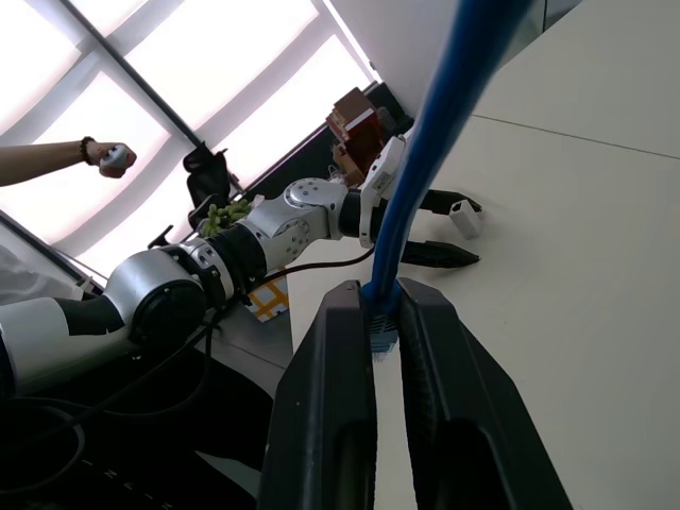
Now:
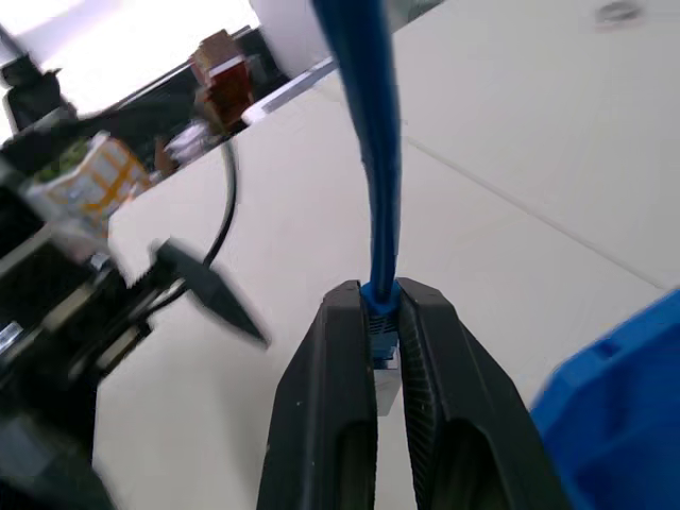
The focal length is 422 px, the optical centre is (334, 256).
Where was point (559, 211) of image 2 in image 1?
out of view
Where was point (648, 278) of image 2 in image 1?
out of view
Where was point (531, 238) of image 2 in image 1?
out of view
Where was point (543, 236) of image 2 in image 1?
out of view
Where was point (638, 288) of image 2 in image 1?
out of view
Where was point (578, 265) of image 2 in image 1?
out of view
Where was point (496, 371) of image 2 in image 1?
on the gripper
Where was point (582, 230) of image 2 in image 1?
out of view
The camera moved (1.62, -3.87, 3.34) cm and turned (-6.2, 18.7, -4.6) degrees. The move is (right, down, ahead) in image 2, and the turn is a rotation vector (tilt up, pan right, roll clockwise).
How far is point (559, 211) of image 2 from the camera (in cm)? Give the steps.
In image 1: out of view, so can't triangulate
Depth by eye: about 32.8 cm
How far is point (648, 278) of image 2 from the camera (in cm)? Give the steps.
In image 1: out of view, so can't triangulate
Depth by eye: about 26.2 cm
